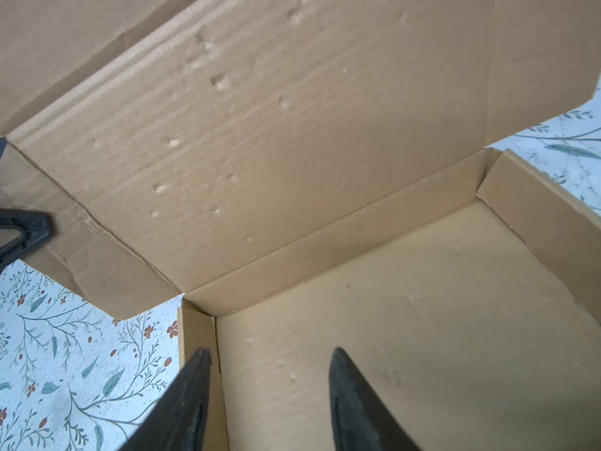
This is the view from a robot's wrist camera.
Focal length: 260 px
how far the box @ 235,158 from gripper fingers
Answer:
I estimate 0.097 m.
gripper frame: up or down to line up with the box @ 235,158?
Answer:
Go up.
